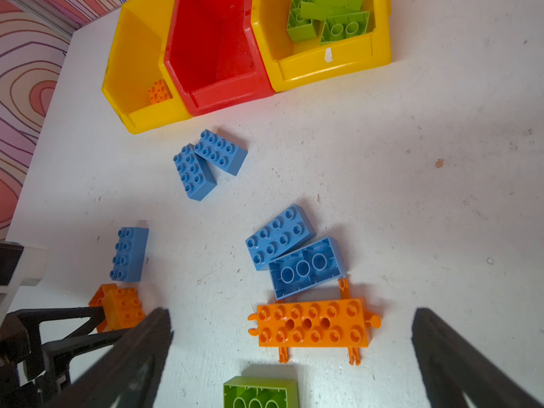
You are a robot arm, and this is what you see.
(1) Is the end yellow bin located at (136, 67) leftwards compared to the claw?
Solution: yes
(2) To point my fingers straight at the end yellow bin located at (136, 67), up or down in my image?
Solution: up
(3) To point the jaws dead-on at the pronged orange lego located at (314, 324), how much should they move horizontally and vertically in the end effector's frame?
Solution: right 0.7 inches, then down 4.4 inches
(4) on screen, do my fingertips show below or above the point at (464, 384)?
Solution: above
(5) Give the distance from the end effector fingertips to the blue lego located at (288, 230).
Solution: 6.0 inches
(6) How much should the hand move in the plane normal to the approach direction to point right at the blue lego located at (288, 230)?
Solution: left 0.2 inches, then down 2.7 inches
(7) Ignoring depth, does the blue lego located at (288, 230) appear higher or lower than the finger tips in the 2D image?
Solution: higher
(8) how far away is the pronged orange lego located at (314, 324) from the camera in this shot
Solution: 8.5 inches
